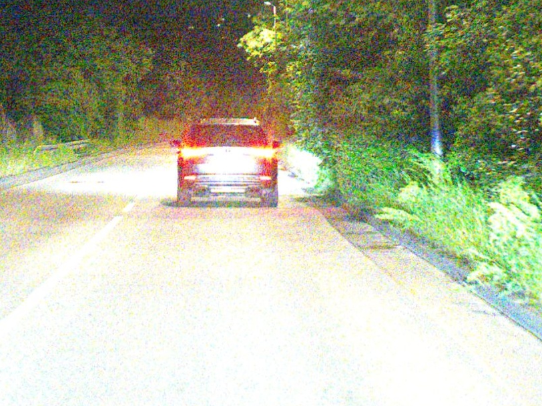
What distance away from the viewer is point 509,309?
18531mm

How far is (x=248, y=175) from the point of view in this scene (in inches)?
1547

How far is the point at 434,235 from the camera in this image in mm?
26455

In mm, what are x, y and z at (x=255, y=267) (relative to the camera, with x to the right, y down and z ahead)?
(-159, 683, 24253)

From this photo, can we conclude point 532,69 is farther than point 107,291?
Yes

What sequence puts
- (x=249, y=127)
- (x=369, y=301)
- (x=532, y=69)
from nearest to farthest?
(x=369, y=301) < (x=532, y=69) < (x=249, y=127)

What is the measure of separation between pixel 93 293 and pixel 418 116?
1052cm

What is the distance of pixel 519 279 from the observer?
18.6 meters

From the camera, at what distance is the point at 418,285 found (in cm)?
2163

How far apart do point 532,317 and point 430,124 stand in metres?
13.3

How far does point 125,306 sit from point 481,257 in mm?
4763

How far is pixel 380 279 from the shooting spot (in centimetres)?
2258

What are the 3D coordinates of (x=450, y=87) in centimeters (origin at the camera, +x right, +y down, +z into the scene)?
(245, -156, 3110)

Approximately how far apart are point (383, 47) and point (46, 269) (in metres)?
15.7

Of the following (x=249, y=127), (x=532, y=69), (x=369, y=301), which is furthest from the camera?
(x=249, y=127)

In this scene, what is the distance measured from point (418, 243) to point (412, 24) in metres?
9.55

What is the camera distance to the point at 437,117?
33.7 meters

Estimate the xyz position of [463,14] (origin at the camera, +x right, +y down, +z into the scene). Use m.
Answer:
(2.52, -2.46, 29.94)

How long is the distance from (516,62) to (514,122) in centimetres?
74

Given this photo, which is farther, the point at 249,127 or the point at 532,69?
the point at 249,127

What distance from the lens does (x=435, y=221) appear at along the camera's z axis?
2637cm

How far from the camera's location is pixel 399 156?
111ft
